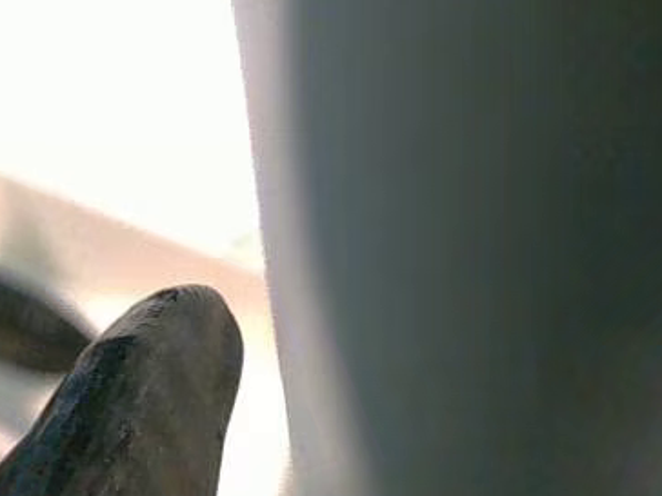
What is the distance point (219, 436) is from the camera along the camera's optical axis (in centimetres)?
8.4

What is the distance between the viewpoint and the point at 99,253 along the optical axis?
0.605 ft

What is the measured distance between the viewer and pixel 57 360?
139 millimetres

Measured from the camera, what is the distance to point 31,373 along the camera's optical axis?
0.460ft

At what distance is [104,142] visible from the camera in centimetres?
22.5

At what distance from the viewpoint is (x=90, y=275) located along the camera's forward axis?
0.18m

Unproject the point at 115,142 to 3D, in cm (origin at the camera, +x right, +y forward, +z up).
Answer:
(-6.6, 22.6, 3.3)

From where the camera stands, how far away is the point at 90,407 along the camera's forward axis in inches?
2.70

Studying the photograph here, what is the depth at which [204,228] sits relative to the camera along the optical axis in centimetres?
19.7

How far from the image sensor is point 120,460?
2.56 inches

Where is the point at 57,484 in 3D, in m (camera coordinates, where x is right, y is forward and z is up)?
(-0.022, 0.062, -0.019)
